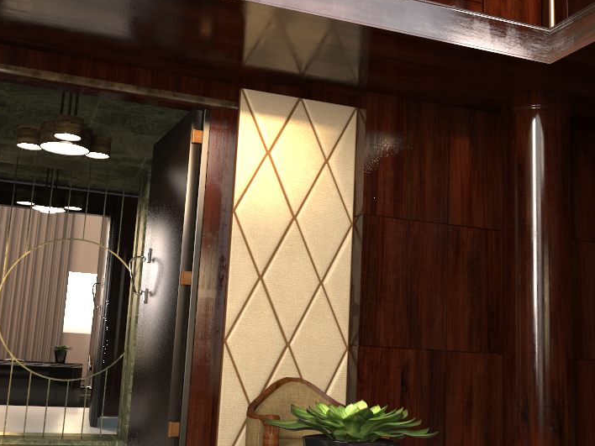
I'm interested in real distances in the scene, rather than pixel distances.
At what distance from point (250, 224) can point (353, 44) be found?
0.92 m

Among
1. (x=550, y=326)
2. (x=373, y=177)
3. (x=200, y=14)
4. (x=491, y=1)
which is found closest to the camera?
(x=200, y=14)

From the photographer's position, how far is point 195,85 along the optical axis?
11.6 ft

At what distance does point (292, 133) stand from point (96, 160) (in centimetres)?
189

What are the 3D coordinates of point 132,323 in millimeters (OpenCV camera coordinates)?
(-1098, 670, 4929)

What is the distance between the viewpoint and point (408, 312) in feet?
11.6

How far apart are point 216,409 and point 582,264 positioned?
2.03 metres

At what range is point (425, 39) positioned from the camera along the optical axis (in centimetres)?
301

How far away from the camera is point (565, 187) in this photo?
11.4 ft

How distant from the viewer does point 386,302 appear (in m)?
3.49

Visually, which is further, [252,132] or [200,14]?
[252,132]

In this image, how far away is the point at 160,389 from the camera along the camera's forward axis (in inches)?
138

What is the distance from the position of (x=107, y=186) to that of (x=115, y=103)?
0.95 metres

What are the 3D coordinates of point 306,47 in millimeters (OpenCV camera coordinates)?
(37, -742, 3140)

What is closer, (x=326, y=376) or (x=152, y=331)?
(x=326, y=376)

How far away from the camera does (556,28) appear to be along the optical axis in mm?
3191

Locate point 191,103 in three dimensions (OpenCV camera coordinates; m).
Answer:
(-0.51, -0.57, 3.53)

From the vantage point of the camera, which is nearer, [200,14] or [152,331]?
[200,14]

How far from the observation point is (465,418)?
11.6 feet

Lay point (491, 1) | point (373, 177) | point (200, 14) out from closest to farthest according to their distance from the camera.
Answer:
point (200, 14), point (373, 177), point (491, 1)

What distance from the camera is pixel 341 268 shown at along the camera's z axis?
3.53m

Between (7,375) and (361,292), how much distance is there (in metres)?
2.57

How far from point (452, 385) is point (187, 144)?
1.70 m
